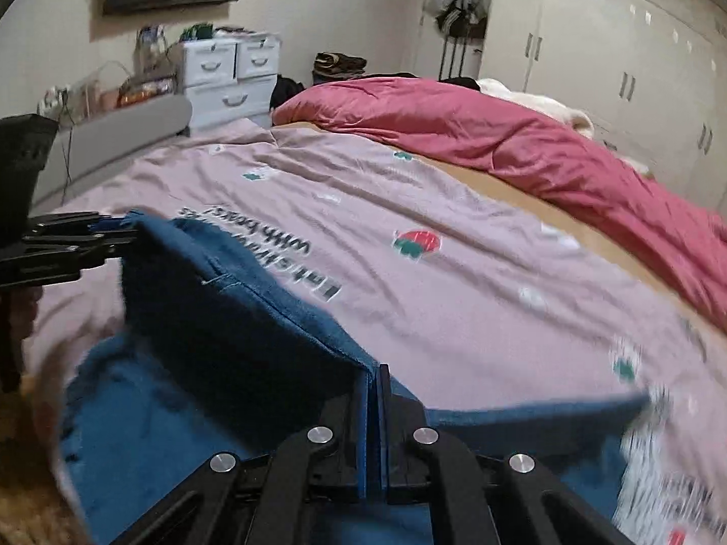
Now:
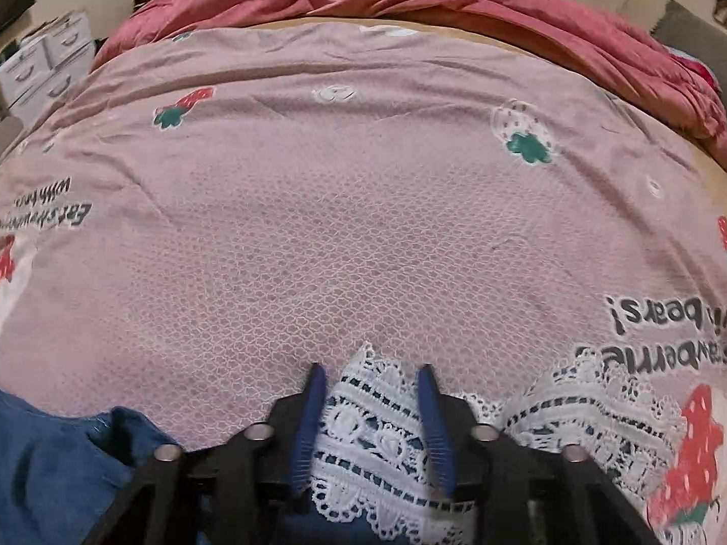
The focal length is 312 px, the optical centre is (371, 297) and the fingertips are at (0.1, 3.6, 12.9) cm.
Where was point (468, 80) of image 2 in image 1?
[605, 307]
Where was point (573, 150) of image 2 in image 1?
[648, 375]
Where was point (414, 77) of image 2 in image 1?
[577, 300]
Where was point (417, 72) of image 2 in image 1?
[578, 295]
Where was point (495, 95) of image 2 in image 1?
[617, 324]
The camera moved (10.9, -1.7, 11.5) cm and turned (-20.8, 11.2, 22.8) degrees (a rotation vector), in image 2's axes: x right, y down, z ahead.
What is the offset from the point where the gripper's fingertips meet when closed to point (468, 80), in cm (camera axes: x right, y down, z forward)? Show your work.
Same point in image 1: (605, 307)
Lens distortion: too large to triangulate
Estimated depth: about 21.6 cm
Right of the camera: about 8.6 cm
Down from the camera: about -19.2 cm
From the fingertips = (right, down, depth) - fingertips = (8.6, -19.2, 21.6) - (0.1, 3.6, 12.9) = (8.5, -22.8, 8.7) cm
Is that point where the fingertips would close? no
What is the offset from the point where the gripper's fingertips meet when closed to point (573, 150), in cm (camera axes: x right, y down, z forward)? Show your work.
Same point in image 1: (648, 375)
Lens distortion: too large to triangulate
Estimated depth: about 18.5 cm
Right of the camera: about 15.9 cm
Down from the camera: about -11.5 cm
From the fingertips = (right, down, depth) - fingertips = (15.9, -11.5, 18.5) - (0.1, 3.6, 12.9) = (15.8, -15.1, 5.6) cm
Is that point where the fingertips would close? no
